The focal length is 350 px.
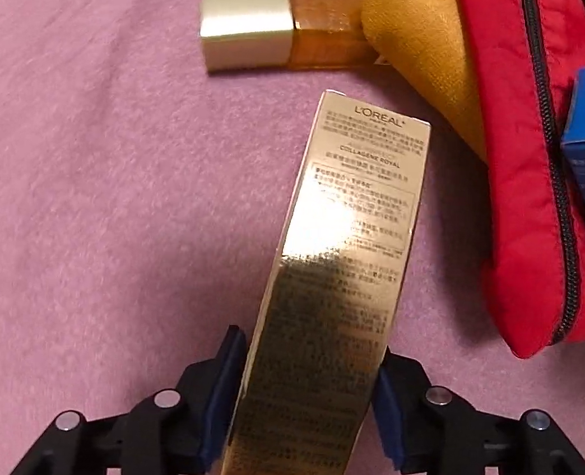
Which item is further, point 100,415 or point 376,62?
point 376,62

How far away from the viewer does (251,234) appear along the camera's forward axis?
0.449 ft

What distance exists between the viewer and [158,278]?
0.430 feet

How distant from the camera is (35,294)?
12.3 centimetres

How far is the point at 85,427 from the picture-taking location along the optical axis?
6.3 centimetres

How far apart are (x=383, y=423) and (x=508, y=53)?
0.429 ft

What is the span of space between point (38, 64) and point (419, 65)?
0.187 metres

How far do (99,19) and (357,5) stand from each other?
13.2cm

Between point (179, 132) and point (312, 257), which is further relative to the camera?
point (179, 132)

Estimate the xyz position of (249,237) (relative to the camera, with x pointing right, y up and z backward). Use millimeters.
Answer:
(-17, 0, -137)

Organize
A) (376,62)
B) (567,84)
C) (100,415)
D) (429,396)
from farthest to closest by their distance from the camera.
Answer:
1. (376,62)
2. (100,415)
3. (567,84)
4. (429,396)

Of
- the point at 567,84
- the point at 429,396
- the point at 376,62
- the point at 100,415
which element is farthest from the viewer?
the point at 376,62

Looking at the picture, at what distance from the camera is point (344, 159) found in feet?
0.332

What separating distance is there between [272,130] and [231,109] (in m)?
0.020

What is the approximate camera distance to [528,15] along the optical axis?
3.62 inches

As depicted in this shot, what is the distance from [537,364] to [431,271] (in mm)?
94

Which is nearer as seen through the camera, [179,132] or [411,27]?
[411,27]

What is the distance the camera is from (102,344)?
126 mm

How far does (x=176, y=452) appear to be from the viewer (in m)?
0.062

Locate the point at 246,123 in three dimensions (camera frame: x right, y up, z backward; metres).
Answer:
(-0.020, 0.048, -0.140)

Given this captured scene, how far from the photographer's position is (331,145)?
0.102 m

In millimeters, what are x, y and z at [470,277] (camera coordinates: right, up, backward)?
(84, -18, -146)

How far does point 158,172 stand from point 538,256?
0.149 metres
